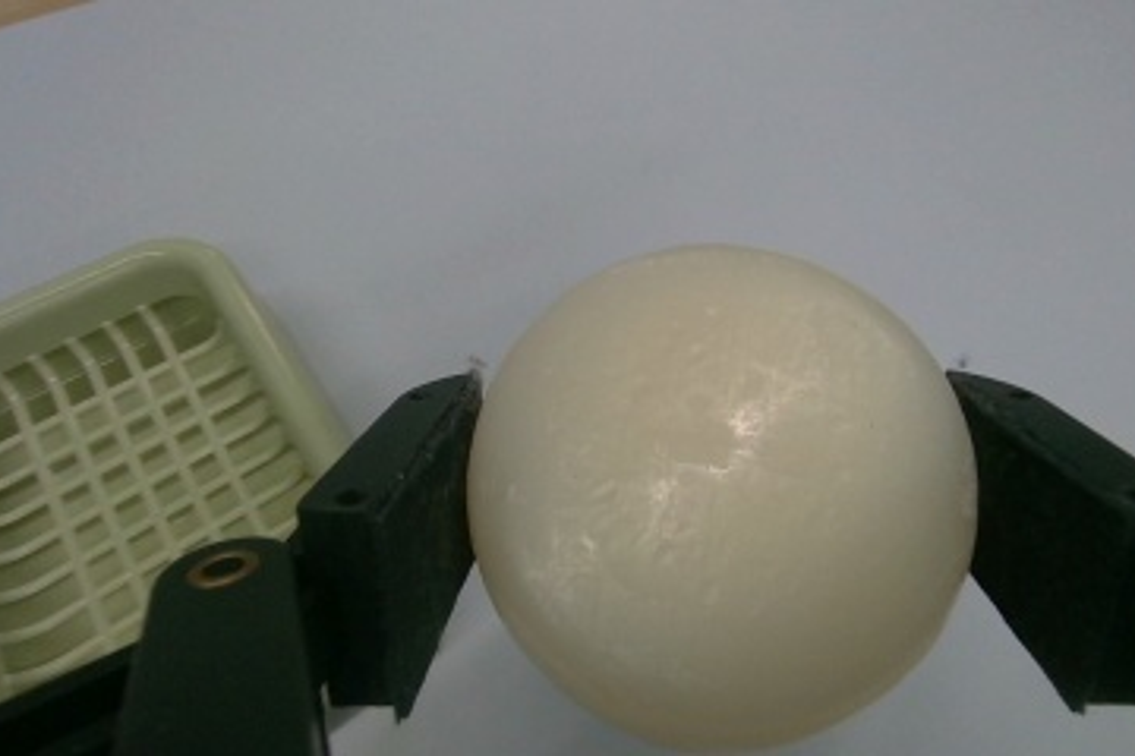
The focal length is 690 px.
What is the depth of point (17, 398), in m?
0.17
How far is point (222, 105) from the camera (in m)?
0.25
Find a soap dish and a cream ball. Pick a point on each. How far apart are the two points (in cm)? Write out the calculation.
Soap dish: pixel (159, 433), depth ≈ 16.8 cm
Cream ball: pixel (720, 464), depth ≈ 7.3 cm
Offset in the image plane ≈ 12.8 cm
Depth offset = 16.8 − 7.3 = 9.5 cm
Total distance = √(offset in the image plane² + depth offset²) = √(12.8² + 9.5²) = 15.9 cm
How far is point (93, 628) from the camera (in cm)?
14.5
